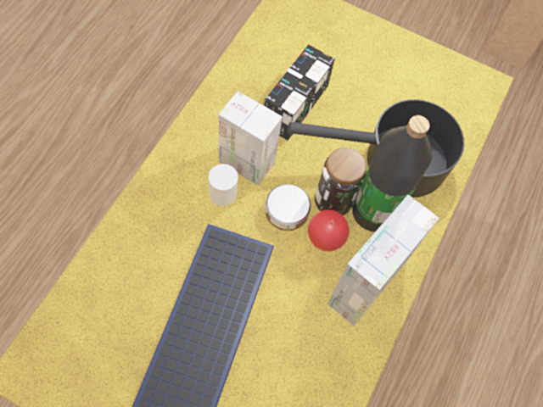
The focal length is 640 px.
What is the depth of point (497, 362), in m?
1.959
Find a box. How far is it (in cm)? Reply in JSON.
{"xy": [249, 137], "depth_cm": 111.6}
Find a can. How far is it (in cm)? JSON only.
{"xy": [288, 207], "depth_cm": 119.3}
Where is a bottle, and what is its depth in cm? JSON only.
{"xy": [393, 173], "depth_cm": 102.2}
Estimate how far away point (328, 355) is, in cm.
111.4
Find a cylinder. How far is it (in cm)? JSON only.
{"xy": [223, 185], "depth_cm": 116.5}
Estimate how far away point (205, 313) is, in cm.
111.3
